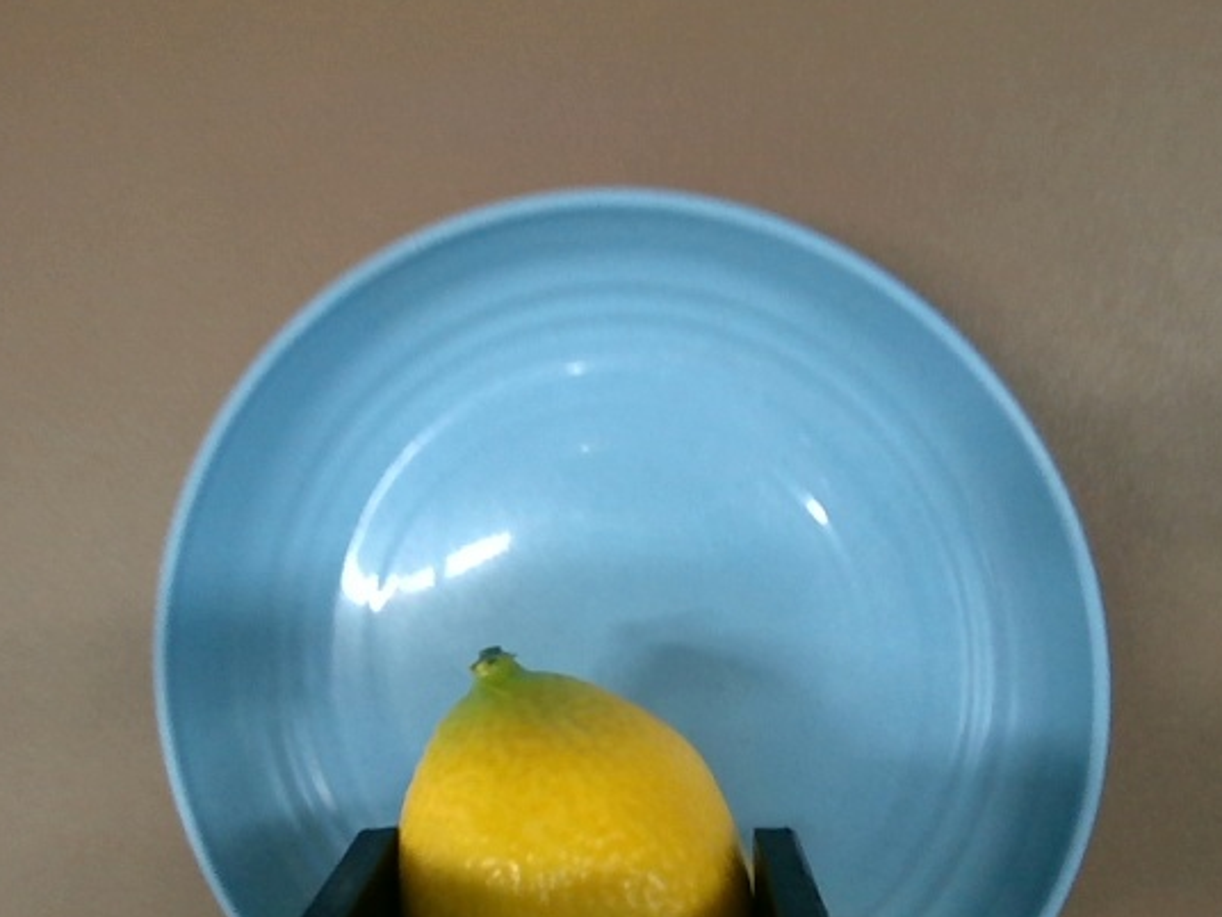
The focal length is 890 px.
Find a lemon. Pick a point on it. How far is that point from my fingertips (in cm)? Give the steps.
Where the fingertips would meet: at (579, 861), depth ~ 16.4 cm
Lemon: at (575, 870), depth ~ 12.9 cm
Ahead = object depth - fingertip depth = 12.9 - 16.4 = -3.5 cm
Right of the fingertips ~ 0.2 cm
Down from the fingertips ~ -1.1 cm
Total distance = sqrt(ahead**2 + right**2 + down**2) = sqrt((-3.5)**2 + 0.2**2 + (-1.1)**2) = 3.7 cm
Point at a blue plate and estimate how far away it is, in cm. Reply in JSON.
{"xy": [655, 445], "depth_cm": 19.2}
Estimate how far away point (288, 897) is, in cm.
20.6
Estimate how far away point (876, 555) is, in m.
0.184
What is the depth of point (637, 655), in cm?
19.7
